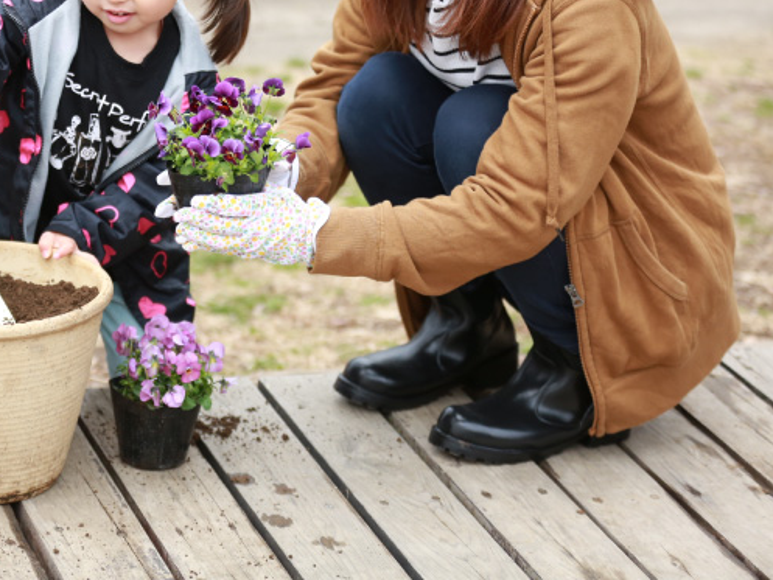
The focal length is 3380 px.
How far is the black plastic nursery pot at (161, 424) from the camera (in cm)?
350.6
